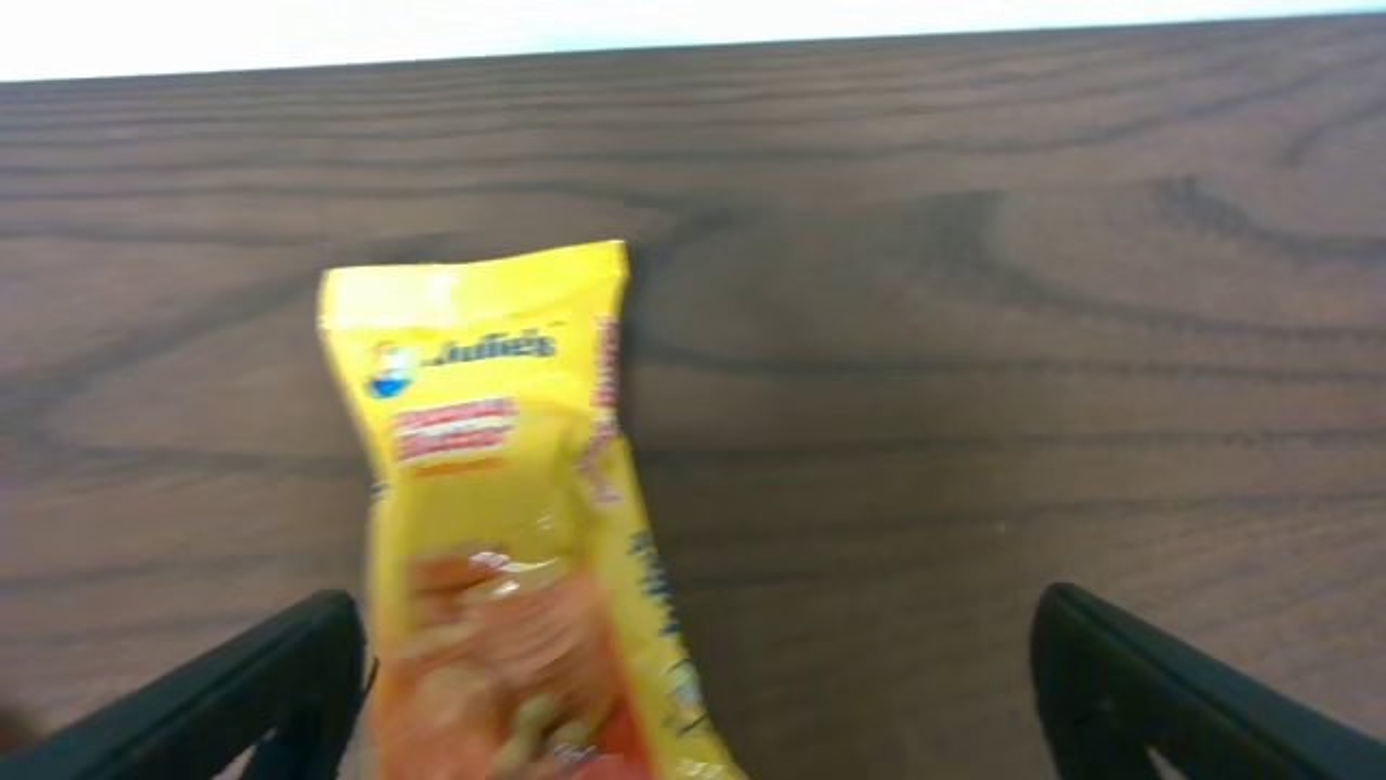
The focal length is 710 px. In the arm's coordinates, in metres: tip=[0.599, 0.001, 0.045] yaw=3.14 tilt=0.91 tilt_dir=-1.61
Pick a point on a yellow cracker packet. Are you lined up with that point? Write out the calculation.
Yellow cracker packet: at (535, 683)
Where the gripper would land if it went straight down: (678, 667)
Gap right in the image ≈ -0.024 m
Gap up in the image ≈ -0.003 m
Image right, in the arm's axes = (cos(yaw), sin(yaw)) = (cos(3.14), sin(3.14)) = (-1.000, 0.002)
Image up, in the arm's axes = (-sin(yaw), cos(yaw)) = (-0.002, -1.000)
Move = gap right * image right + gap up * image up = -0.024 * (-1.000, 0.002) + (-0.003) * (-0.002, -1.000) = (0.024, 0.003) m
Target = tip + move = (0.599, 0.001) + (0.024, 0.003) = (0.623, 0.004) m
Length of the move = sqrt(0.024^2 + 0.003^2) = 0.024 m
Lined up (within 0.02 m)? 0.024 >= 0.02, so no
